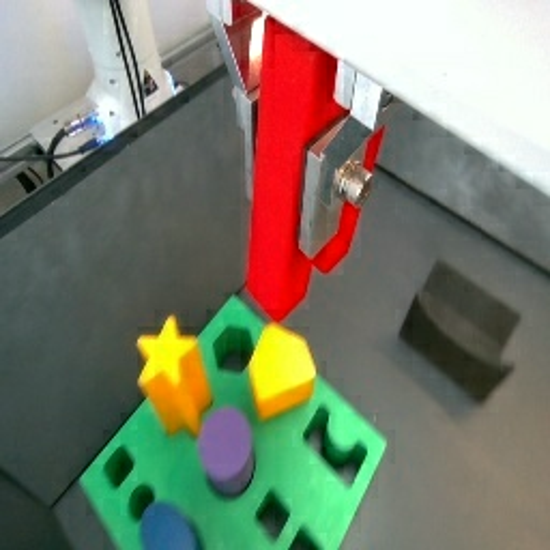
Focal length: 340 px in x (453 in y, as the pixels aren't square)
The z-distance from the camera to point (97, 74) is five hundred seventy-three millimetres.
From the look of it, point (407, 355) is four hundred sixty-two millimetres from the camera.
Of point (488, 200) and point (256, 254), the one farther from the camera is point (488, 200).
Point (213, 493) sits three hundred thirty-eight millimetres from the camera.
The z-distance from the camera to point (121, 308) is four hundred seventeen millimetres.
